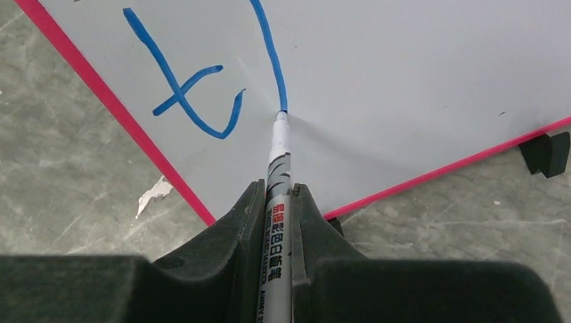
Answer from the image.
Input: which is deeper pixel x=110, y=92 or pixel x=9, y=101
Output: Pixel x=9, y=101.
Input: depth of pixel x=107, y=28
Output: 134 mm.
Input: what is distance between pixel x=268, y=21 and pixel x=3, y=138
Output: 263 mm.
